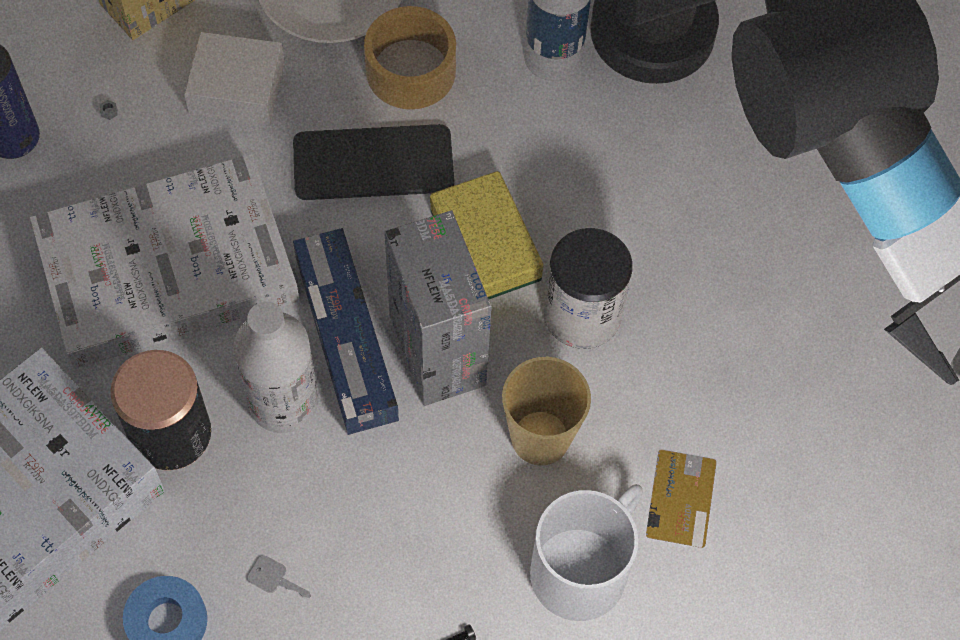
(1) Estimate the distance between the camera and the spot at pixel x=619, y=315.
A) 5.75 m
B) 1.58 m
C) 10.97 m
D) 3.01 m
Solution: B) 1.58 m
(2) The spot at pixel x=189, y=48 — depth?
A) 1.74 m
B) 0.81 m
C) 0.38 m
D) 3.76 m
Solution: A) 1.74 m
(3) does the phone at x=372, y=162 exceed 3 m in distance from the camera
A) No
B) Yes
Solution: A) No
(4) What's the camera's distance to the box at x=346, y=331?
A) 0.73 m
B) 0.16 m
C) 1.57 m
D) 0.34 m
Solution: C) 1.57 m
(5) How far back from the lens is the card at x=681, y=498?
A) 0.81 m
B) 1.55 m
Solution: B) 1.55 m
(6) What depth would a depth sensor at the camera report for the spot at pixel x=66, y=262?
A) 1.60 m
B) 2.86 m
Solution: A) 1.60 m
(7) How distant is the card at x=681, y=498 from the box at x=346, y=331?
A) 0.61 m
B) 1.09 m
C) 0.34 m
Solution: C) 0.34 m
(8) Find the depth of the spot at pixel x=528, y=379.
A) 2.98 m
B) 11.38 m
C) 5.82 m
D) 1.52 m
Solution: D) 1.52 m
